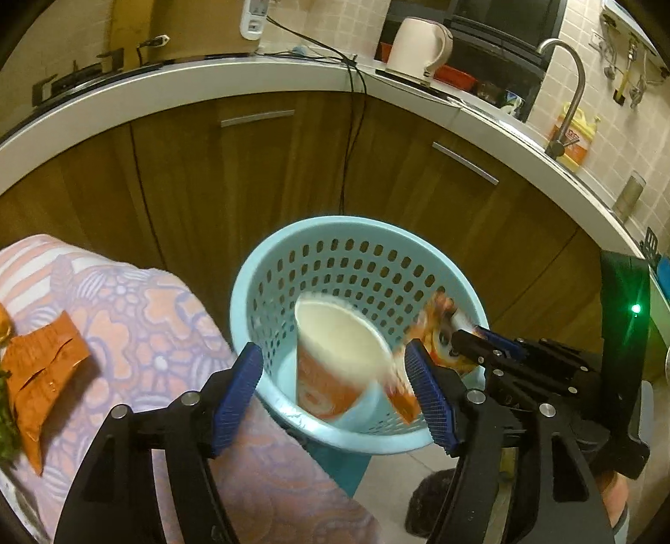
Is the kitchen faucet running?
No, no water is coming out of the faucet.
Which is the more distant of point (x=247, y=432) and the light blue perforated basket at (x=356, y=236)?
The light blue perforated basket at (x=356, y=236)
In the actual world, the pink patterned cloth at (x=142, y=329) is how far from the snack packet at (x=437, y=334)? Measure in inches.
8.3 inches
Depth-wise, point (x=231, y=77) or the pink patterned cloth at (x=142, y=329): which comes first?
The pink patterned cloth at (x=142, y=329)
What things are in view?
In view are a light blue basket holding a paper-like cup and a shiny packet, a floral cloth, an orange wrapper, a white kettle, a faucet, a yellow bottle, wooden cabinets and black gripper parts.
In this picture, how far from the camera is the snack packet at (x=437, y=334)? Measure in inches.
7.7 inches
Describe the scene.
This is a kitchen with a curved pale counter above brown wood-grain cabinets. A light blue perforated basket with a cup and a shiny packet in it sits in the middle, beside a surface covered in floral cloth with an orange wrapper on it. Black gripper jaws with blue pads reach in from the bottom, and another black device with a green light is on the right.
